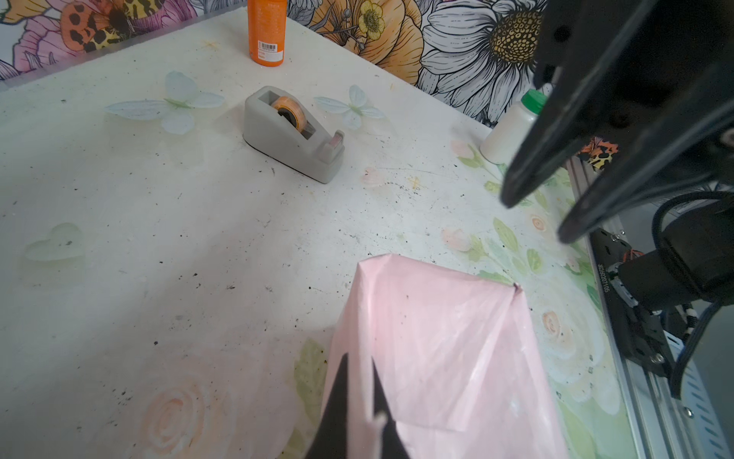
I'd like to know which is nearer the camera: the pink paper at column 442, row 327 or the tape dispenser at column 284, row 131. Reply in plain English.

In the depth comparison of the pink paper at column 442, row 327 and the tape dispenser at column 284, row 131, the closer one is the pink paper.

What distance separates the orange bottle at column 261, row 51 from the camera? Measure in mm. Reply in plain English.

The orange bottle at column 261, row 51 sits 393mm from the camera.

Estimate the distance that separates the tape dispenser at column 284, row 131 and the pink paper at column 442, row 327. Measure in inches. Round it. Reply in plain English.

The tape dispenser at column 284, row 131 and the pink paper at column 442, row 327 are 10in apart.

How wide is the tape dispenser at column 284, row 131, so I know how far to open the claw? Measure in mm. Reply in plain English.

For the tape dispenser at column 284, row 131, the width is 63mm.

